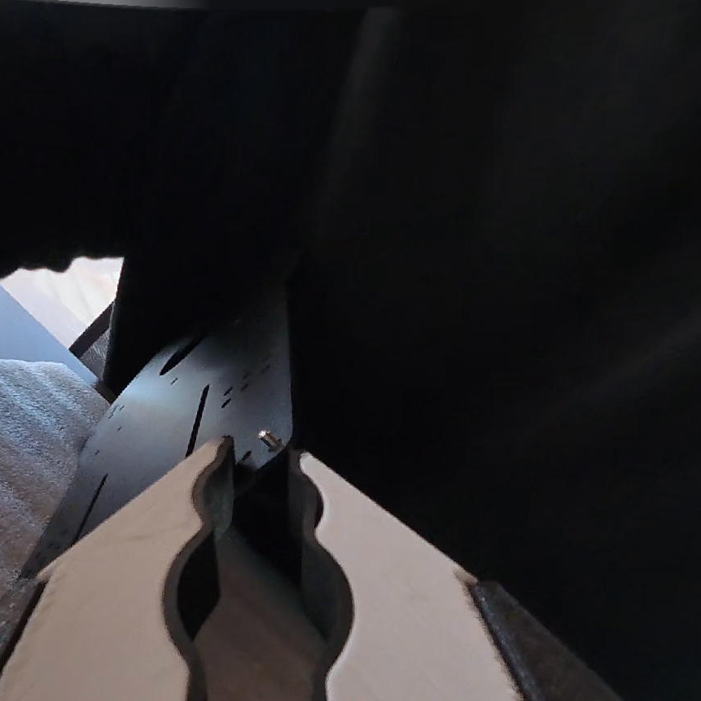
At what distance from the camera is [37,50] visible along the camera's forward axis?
286 mm

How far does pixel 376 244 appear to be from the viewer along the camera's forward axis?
0.960ft

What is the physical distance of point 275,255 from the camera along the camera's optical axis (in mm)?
332

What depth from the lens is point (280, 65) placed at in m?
0.32

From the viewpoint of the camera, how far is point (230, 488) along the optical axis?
12.4 centimetres

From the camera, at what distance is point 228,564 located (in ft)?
1.04

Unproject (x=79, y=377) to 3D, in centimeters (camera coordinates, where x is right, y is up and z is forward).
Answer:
(-17.6, -1.8, 41.2)

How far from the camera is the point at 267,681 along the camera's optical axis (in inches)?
9.93

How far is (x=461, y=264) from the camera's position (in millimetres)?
277
